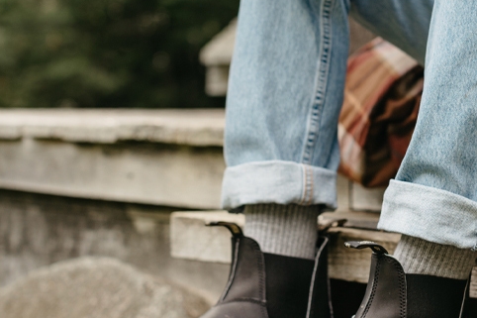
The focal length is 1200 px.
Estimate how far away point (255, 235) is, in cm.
140.9
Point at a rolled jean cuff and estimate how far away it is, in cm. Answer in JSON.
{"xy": [443, 217], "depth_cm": 120.9}
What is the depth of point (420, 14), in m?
1.564
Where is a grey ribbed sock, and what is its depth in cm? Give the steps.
Position in the image: (434, 259)
Edges: (395, 251), (473, 265)
Span in pixels = √((473 - 395)² + (265 - 251)²) = 79 px
Physical span ≈ 8.3 cm
Distance = focal length · physical span / span in pixels = 1200 · 8.3 / 79 = 126.1 cm
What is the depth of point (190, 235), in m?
1.662
